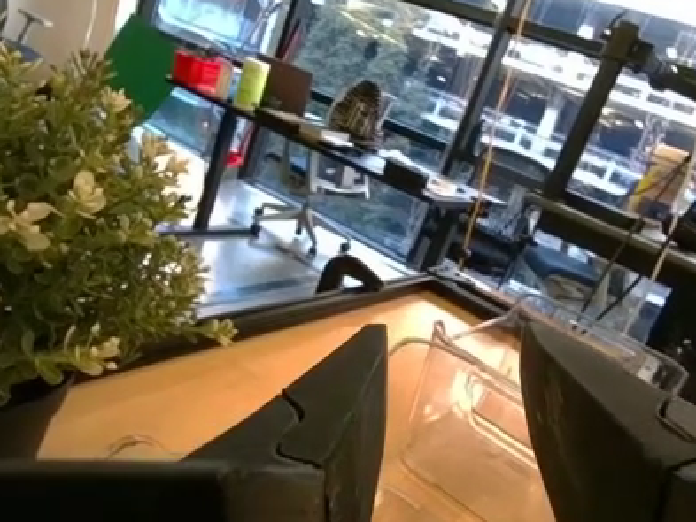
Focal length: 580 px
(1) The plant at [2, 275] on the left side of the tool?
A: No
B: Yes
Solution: B
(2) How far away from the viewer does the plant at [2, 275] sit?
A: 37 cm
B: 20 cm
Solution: B
